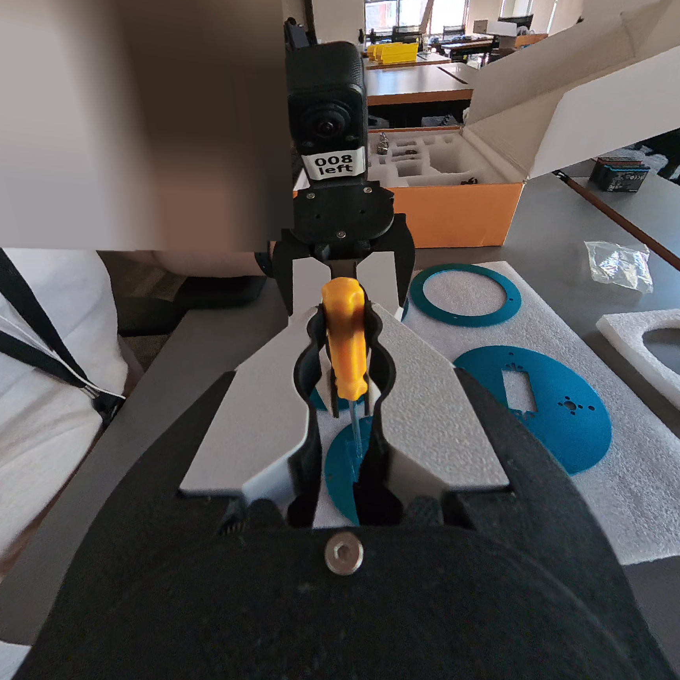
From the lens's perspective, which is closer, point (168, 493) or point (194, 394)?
point (168, 493)

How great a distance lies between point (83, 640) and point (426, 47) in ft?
14.84

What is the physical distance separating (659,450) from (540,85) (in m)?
0.65

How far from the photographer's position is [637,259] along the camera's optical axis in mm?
356

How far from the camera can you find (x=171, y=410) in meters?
0.28

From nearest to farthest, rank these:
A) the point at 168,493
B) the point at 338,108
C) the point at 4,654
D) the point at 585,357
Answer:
the point at 168,493 < the point at 338,108 < the point at 4,654 < the point at 585,357

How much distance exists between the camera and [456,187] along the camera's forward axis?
378mm

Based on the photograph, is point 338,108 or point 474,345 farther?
point 474,345

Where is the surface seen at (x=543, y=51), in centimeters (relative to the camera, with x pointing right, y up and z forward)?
(34.9, 49.5, 52.0)

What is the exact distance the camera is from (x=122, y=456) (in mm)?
248

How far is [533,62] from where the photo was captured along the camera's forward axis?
530 millimetres

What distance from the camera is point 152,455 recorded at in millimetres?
72

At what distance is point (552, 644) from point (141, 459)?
0.08m

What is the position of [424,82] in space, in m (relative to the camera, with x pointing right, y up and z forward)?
(0.386, 1.180, 1.406)

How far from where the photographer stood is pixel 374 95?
1.21 m

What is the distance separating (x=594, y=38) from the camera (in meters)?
0.50

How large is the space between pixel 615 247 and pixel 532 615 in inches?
19.71

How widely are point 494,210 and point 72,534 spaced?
50.7cm

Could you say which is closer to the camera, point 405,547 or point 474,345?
point 405,547

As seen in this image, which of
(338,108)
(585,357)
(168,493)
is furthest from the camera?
(585,357)

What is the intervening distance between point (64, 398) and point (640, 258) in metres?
0.59

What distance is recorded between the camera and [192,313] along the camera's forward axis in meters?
0.37

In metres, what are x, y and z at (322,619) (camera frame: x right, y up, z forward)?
(-0.002, -0.038, 0.044)
